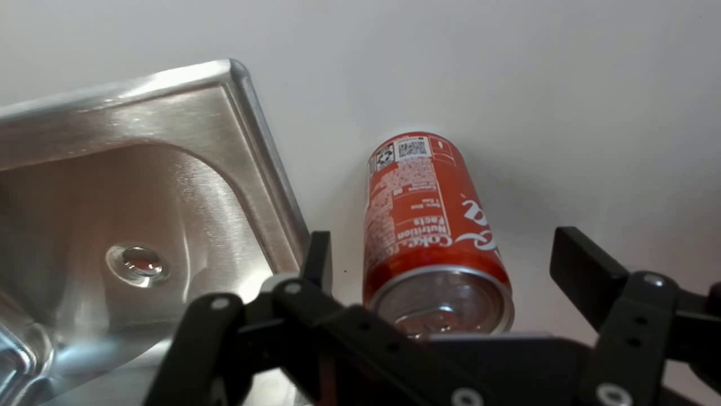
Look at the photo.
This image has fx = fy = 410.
- Between the can at [434, 234] and the point at [278, 159], what's the distance?
1: 11 cm
2: 6 cm
3: 8 cm
- 1
- How far off is the point at [118, 284] from whoever took this picture?
1: 27 cm
2: 41 cm
3: 17 cm
4: 65 cm
- 2
- Length of the straight line joining the point at [118, 284] and the point at [68, 179]?
1: 22 cm
2: 13 cm
3: 8 cm
- 2
- What's the range from the camera to the point at [293, 235]?
1: 13 cm
2: 48 cm
3: 25 cm
4: 92 cm
- 3
- Estimate how far from the lens the can at [434, 234] is.
1: 30 cm
2: 3 cm
3: 7 cm
4: 15 cm
- 4
